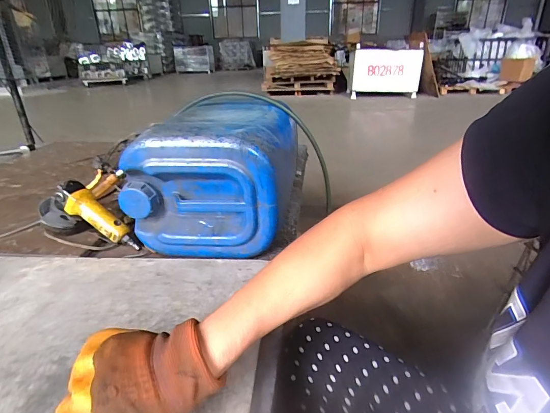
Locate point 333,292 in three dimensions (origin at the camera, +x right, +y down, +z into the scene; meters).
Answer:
(0.059, 0.087, 0.349)

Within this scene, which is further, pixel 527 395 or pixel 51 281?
pixel 51 281

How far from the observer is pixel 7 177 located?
105.7 cm

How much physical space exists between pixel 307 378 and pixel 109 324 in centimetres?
29.1

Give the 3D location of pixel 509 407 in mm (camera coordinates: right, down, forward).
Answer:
(132, 113, 195)

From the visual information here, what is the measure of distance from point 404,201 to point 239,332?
7.51 inches

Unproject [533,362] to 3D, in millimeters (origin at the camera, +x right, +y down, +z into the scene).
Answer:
(141, 85, 188)

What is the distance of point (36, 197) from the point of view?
91.7 centimetres

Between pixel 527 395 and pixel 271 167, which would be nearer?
pixel 527 395

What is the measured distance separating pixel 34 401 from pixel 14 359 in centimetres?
8.8

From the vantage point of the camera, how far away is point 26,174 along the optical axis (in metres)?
1.084

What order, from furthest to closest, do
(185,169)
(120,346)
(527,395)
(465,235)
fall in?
(185,169) > (120,346) > (465,235) > (527,395)

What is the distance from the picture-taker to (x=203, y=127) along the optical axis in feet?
1.990

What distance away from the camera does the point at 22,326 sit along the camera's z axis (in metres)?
0.491

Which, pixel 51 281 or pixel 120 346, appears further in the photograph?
pixel 51 281

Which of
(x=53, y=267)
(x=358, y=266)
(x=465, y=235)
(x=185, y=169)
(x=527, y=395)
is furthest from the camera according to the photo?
(x=53, y=267)

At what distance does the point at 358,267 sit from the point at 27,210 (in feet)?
2.790

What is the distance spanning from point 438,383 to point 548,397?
0.309 metres

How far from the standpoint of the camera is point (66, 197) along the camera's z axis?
2.238 feet

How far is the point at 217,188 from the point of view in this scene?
618 mm

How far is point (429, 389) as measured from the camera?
1.458 ft

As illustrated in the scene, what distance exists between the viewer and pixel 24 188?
38.48 inches

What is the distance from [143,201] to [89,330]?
224 millimetres
